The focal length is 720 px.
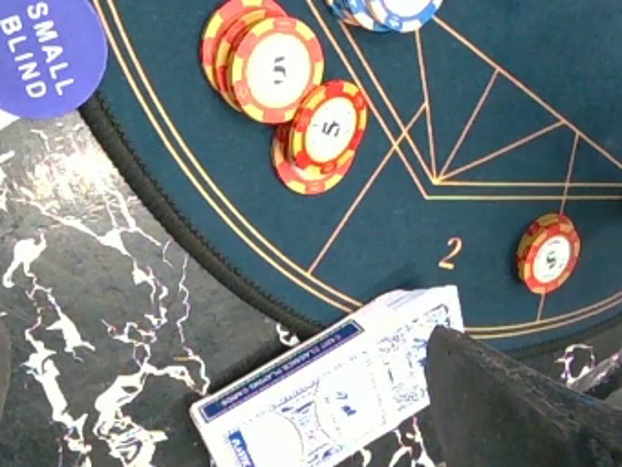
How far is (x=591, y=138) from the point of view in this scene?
401 mm

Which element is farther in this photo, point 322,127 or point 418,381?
point 418,381

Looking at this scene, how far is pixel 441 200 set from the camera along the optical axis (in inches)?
14.10

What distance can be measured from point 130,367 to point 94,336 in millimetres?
24

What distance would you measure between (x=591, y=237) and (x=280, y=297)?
0.666ft

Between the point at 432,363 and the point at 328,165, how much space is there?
0.17 metres

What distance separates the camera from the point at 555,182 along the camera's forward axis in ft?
1.30

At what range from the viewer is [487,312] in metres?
0.40

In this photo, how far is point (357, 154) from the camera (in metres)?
0.32

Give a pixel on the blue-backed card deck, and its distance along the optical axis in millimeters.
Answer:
[333, 396], 337 millimeters

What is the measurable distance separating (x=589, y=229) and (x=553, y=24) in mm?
125

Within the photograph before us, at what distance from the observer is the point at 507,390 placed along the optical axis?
0.11 metres

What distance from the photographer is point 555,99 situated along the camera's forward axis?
1.236ft

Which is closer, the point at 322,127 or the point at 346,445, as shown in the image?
the point at 322,127

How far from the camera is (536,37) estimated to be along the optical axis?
1.171 ft

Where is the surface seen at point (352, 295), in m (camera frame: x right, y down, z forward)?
(0.019, 0.030, 0.347)

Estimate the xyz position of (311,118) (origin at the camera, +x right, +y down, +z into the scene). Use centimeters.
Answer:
(0.0, -4.5, 28.7)

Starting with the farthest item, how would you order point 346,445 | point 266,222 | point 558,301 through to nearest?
point 558,301
point 346,445
point 266,222
